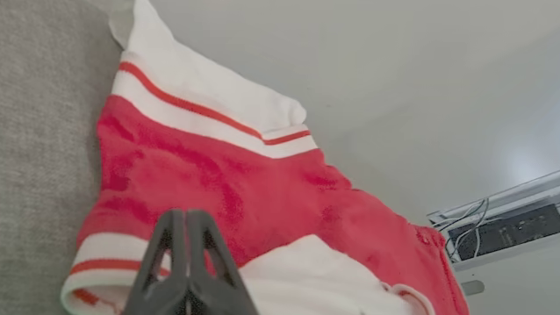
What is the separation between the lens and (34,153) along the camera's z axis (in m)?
0.128

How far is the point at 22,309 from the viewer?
0.344 ft

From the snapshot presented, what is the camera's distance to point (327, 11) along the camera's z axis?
0.468 metres

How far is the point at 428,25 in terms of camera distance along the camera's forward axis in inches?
20.45

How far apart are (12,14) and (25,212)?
0.083m

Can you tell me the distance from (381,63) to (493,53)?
5.44 inches

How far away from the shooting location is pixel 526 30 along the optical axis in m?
0.559

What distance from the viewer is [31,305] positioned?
0.107 meters

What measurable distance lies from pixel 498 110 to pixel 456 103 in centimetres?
8.1

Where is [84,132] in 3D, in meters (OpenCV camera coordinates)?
(-0.072, -0.009, 0.151)

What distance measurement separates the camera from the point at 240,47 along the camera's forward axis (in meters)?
0.480

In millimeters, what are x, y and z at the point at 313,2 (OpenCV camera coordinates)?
(32, -157, 453)

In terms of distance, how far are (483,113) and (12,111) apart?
68.4cm

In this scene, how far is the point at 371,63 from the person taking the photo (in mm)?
554

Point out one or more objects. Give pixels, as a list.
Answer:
- dark box (509, 230)
- white shelf (539, 200)
